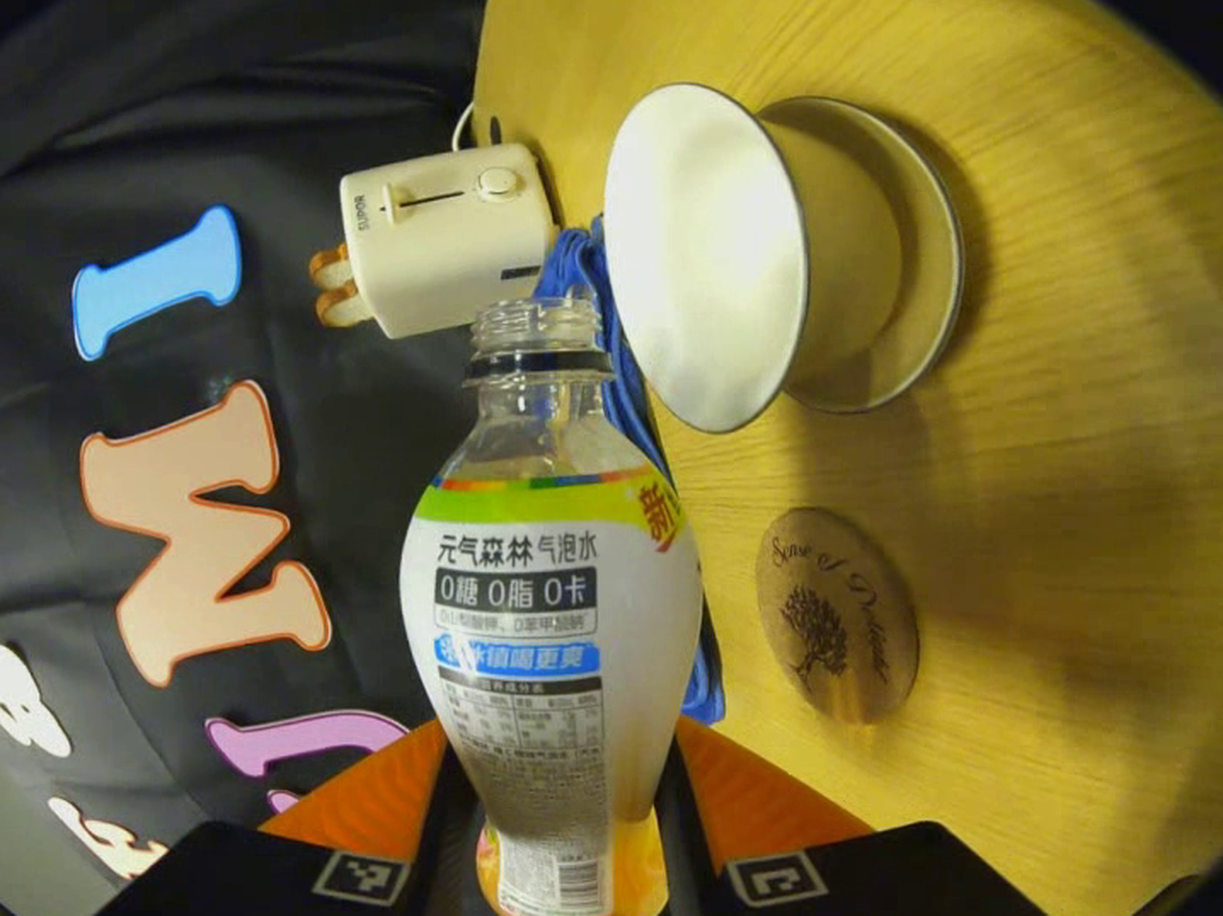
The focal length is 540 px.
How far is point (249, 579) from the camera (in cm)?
58.5
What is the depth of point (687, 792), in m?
0.093
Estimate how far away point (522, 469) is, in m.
0.089
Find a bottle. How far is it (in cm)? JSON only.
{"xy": [551, 554], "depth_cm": 8.1}
